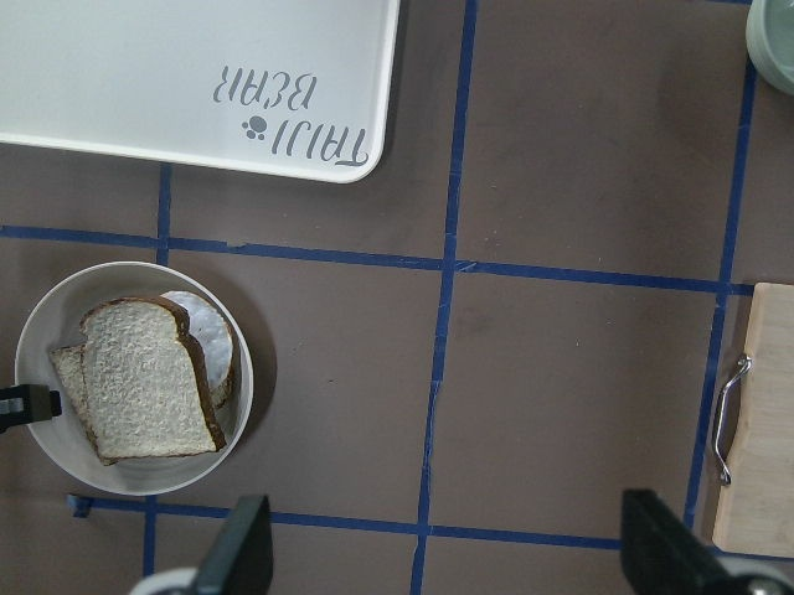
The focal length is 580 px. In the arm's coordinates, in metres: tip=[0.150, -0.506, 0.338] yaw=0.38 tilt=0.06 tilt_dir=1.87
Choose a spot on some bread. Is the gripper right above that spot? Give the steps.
Bread: at (142, 402)
Where the gripper would land: (415, 351)
Offset right in the picture ≈ -0.219 m
Offset up in the picture ≈ -0.032 m
Picture right, in the arm's axes = (cos(yaw), sin(yaw)) = (cos(0.38), sin(0.38)) = (0.929, 0.371)
Picture up, in the arm's axes = (-sin(yaw), cos(yaw)) = (-0.371, 0.929)
Move = offset right × picture right + offset up × picture up = -0.219 × (0.929, 0.371) + (-0.032) × (-0.371, 0.929) = (-0.192, -0.111) m
New position = tip + move = (0.150, -0.506) + (-0.192, -0.111) = (-0.042, -0.617) m
Distance to move = √((-0.192)² + (-0.111)²) = 0.222 m
Lined up (within 0.02 m)? 0.222 ≥ 0.02, so no
